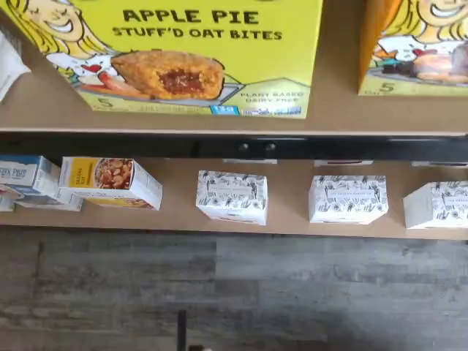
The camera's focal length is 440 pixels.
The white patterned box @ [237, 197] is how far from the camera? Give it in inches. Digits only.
30.4
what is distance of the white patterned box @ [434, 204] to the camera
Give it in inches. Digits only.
29.0
